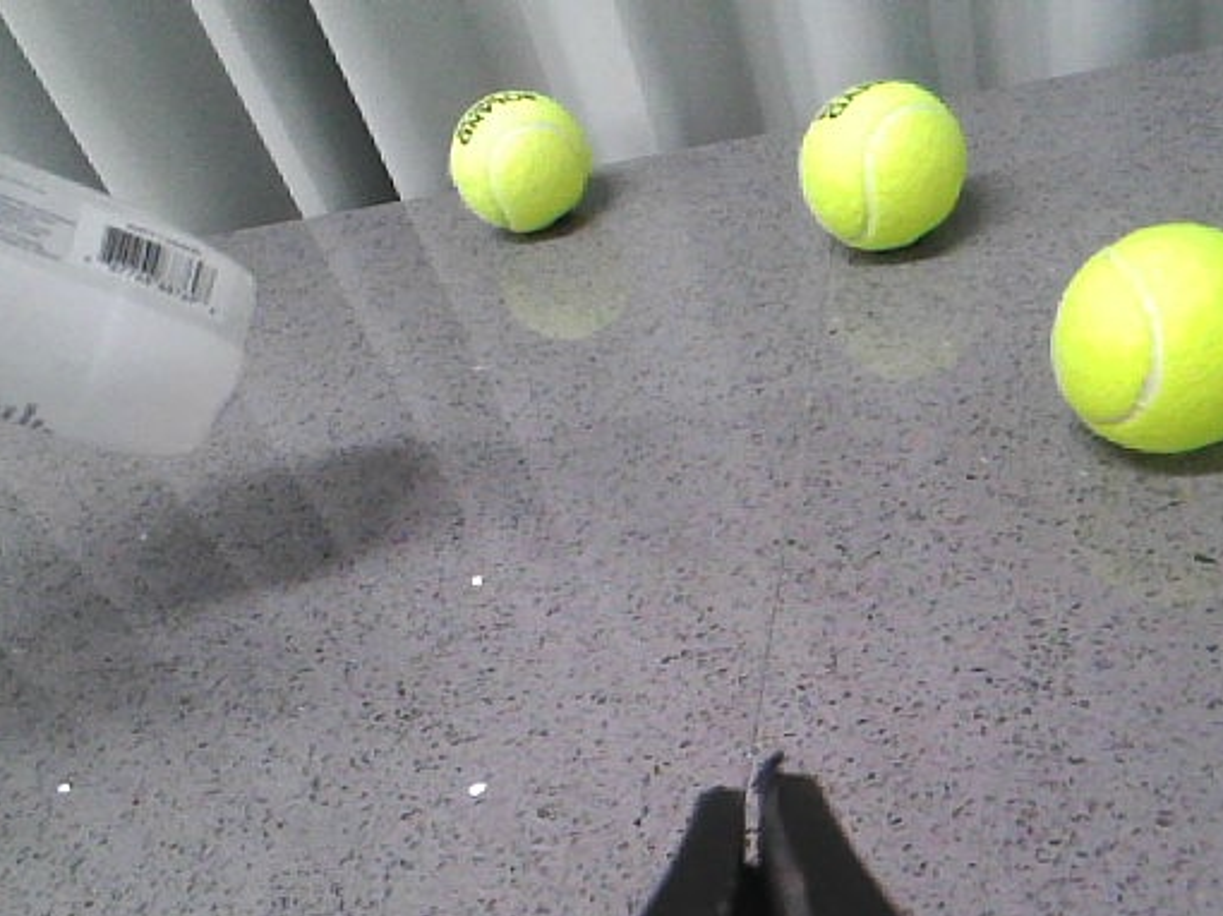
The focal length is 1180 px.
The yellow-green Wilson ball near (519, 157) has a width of 68 mm.
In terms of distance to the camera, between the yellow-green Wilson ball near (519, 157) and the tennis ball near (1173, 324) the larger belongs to the yellow-green Wilson ball.
